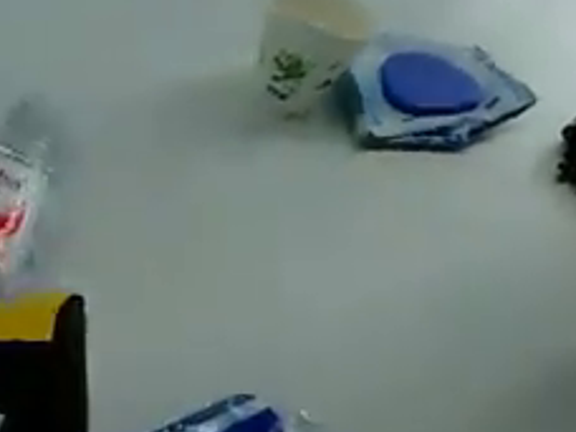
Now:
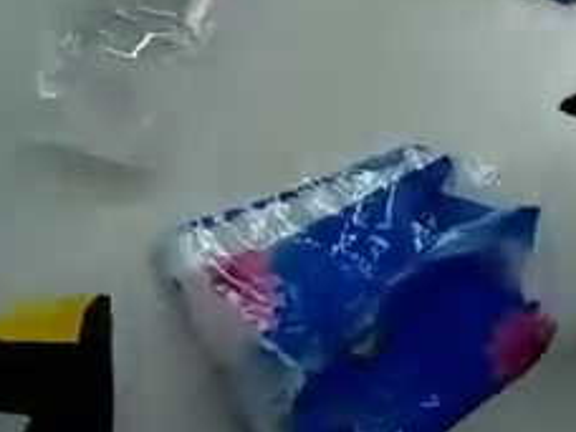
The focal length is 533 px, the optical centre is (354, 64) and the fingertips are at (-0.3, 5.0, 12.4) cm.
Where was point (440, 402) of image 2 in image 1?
out of view
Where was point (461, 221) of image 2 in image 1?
out of view
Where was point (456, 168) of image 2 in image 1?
[281, 419]
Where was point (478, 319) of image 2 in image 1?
out of view
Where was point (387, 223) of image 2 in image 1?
out of view
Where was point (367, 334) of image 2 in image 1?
out of view
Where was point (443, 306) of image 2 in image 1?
out of view
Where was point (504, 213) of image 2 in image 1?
out of view
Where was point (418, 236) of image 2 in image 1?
out of view
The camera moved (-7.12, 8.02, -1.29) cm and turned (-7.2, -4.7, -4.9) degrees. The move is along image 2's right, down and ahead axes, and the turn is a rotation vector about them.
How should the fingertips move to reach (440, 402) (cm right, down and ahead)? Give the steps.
Match in image 1: out of view, so can't triangulate
Depth by eye ≈ 15.9 cm
Right of the camera ≈ 3.0 cm
Down from the camera ≈ 11.9 cm
Offset = (right, down, depth) − fingertips = (3.0, 11.9, 15.9) − (-0.3, 5.0, 12.4) = (3.3, 6.9, 3.5) cm
Between the fingers? no
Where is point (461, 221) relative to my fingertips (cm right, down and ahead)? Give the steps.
Match in image 1: out of view, so can't triangulate
Depth by eye ≈ 21.0 cm
Right of the camera ≈ 4.4 cm
Down from the camera ≈ 6.4 cm
Offset = (right, down, depth) − fingertips = (4.4, 6.4, 21.0) − (-0.3, 5.0, 12.4) = (4.7, 1.4, 8.6) cm
Between the fingers? no
